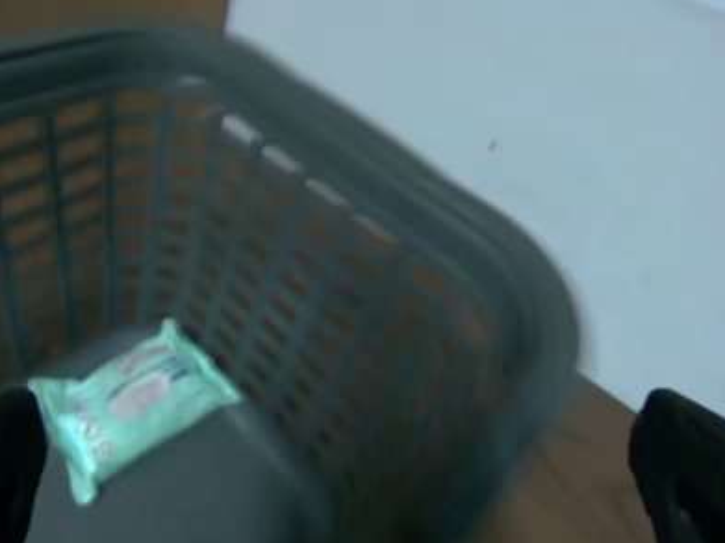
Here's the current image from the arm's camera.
Q1. Tell me whether the jaws would still fall short of the pale green wipes pack once pushed 410 millimeters along their axis. Return a boolean.
A1. false

Q2. Could you tell me how far to the left or right the pale green wipes pack is from the fingers?
A2. 141 millimeters to the left

